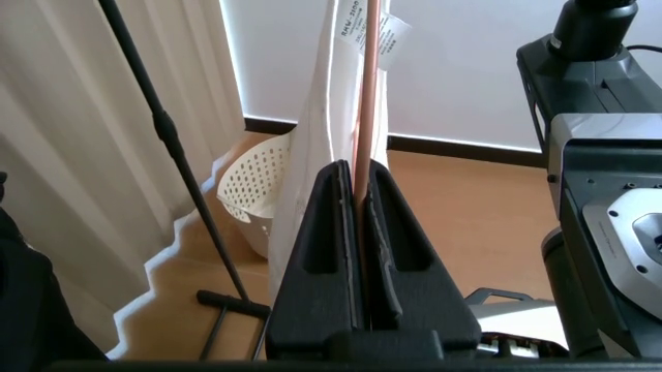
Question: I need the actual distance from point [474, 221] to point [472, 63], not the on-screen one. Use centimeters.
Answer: Somewhere around 59.7 cm.

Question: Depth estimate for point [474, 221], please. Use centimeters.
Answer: 130.2 cm.

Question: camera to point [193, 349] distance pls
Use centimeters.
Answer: Depth: 104.5 cm.

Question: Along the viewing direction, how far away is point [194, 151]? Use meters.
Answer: Somewhere near 1.336 m.

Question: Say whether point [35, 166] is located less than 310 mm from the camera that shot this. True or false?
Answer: false

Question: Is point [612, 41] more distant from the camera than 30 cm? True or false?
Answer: true

